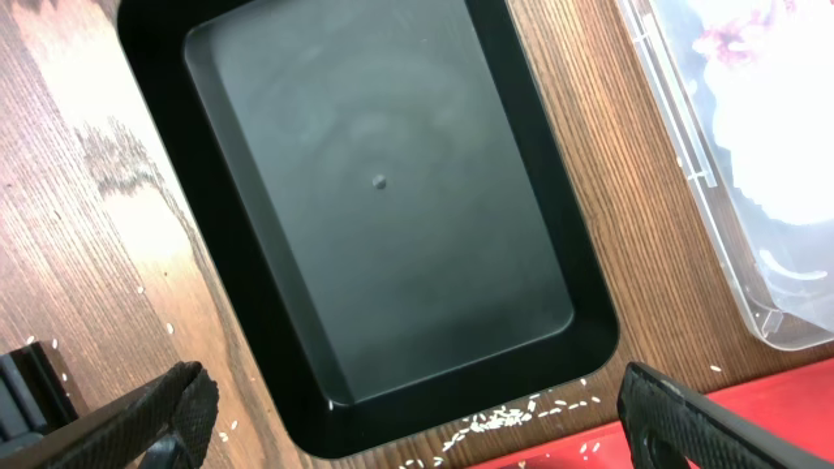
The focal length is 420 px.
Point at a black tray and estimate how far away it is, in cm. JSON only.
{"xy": [348, 112], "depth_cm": 25.1}
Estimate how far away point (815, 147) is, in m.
0.221
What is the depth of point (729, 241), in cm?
24.6
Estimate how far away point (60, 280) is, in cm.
27.1
